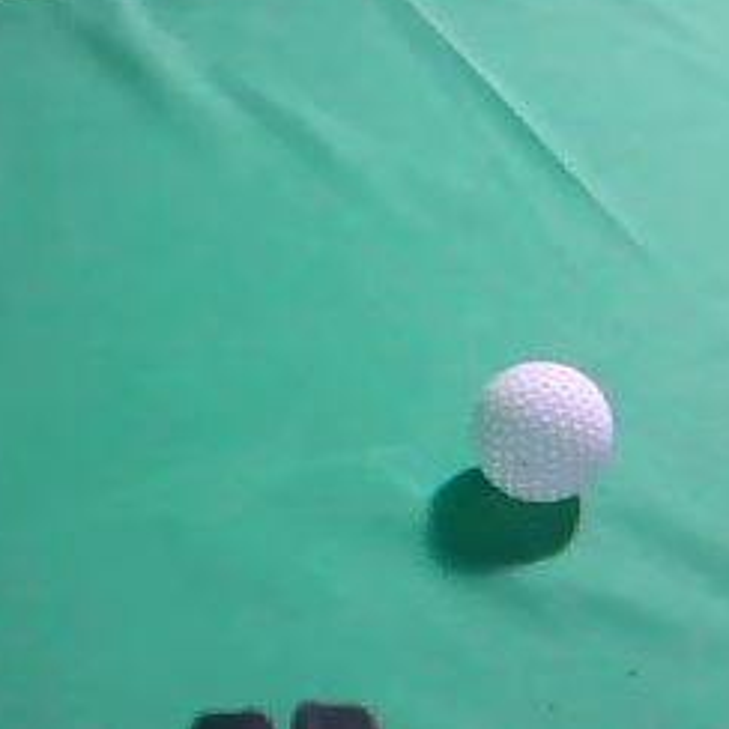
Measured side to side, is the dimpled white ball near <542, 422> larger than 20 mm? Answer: Yes
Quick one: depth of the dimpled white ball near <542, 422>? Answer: Its depth is about 396 mm.
